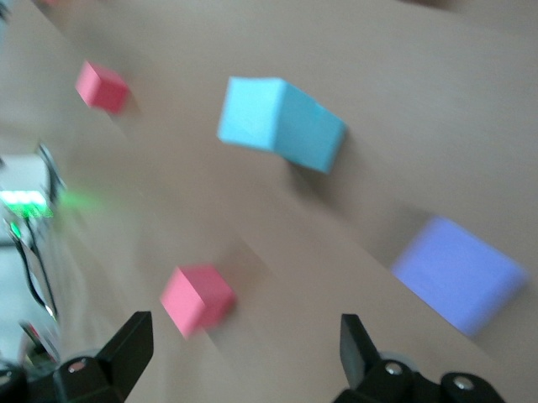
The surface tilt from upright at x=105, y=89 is 1 deg.
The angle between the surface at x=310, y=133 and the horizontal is 90 deg.
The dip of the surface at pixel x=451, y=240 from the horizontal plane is 2 deg.
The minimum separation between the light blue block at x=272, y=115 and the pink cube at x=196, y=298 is 17.5 cm.
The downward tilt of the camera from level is 55 deg.
